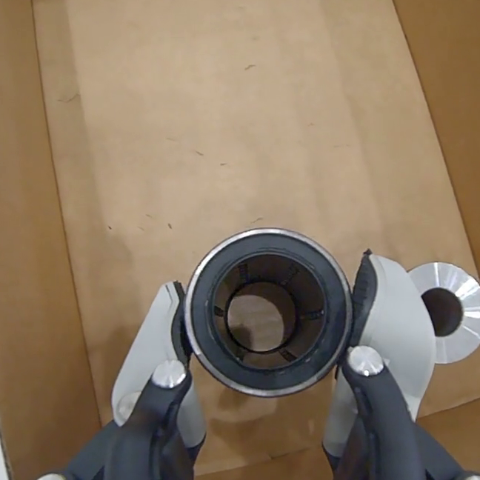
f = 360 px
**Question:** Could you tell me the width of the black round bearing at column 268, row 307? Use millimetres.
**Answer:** I'd put it at 49 mm.

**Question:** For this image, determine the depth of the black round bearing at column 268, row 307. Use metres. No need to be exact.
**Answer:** Estimated at 0.18 m.

